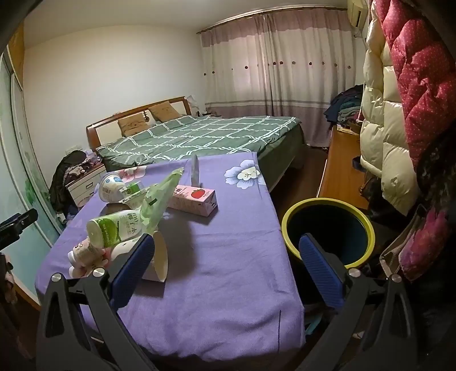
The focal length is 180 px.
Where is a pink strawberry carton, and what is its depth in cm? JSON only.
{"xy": [200, 201], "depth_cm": 34.7}
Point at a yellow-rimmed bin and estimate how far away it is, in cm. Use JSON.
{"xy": [344, 232], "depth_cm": 39.5}
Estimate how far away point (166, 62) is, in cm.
249.1
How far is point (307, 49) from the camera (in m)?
1.942
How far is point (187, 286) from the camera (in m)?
0.226
